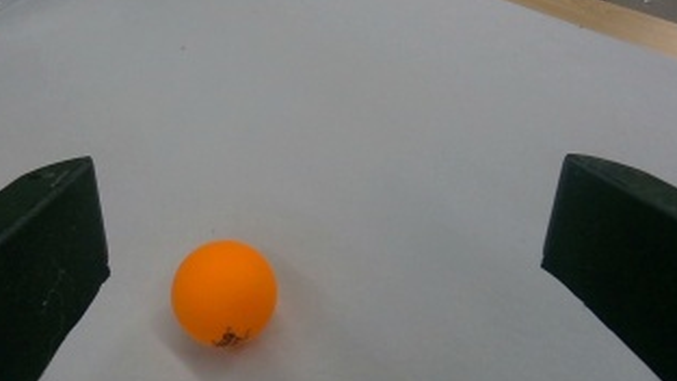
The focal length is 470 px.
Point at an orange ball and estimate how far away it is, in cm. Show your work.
Pixel: (223, 286)
Edge pixels: (171, 293), (275, 293)
Span in pixels = 275 − 171 = 104 px
Actual span ≈ 3.8 cm
Distance = focal length × actual span ÷ span in pixels = 470 × 3.8 ÷ 104 = 17.2 cm
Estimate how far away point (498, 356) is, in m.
0.186
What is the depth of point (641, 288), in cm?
7.3
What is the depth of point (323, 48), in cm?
32.1
